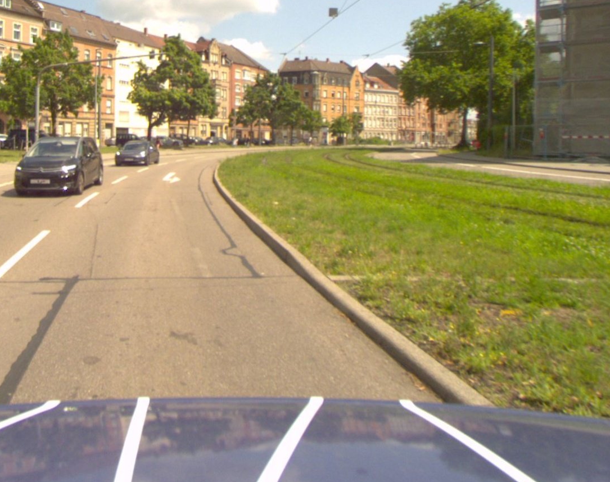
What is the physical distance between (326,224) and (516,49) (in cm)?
5953

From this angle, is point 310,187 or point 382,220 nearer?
point 382,220

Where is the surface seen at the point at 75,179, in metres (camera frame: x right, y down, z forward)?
(-5.98, -1.47, 12.42)

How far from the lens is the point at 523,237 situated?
8326 mm

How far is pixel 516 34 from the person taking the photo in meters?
56.6

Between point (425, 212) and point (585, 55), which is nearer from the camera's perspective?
point (425, 212)

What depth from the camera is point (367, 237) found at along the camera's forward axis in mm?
8133

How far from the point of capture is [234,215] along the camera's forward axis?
11.0 metres

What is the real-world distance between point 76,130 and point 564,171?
179 feet

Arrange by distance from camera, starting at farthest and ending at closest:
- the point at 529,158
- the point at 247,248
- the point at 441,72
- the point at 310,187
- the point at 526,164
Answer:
1. the point at 441,72
2. the point at 529,158
3. the point at 526,164
4. the point at 310,187
5. the point at 247,248

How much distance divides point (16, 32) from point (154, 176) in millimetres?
45325

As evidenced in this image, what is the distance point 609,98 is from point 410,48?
1295 inches

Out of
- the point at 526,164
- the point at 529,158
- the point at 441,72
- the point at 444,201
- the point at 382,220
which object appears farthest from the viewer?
the point at 441,72

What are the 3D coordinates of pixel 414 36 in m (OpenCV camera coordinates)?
(11.43, -22.42, 59.48)

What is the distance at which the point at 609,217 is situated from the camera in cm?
1183

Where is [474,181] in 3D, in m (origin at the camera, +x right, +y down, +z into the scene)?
(5.37, -2.19, 20.03)

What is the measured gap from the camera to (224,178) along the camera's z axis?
58.0 feet

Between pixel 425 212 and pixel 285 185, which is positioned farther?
pixel 285 185

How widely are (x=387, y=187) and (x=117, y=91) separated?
6236cm

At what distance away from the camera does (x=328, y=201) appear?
12.8 metres

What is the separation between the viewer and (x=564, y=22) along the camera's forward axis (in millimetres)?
31608

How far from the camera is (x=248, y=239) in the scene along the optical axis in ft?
28.4

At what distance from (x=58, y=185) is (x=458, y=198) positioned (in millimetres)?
9897
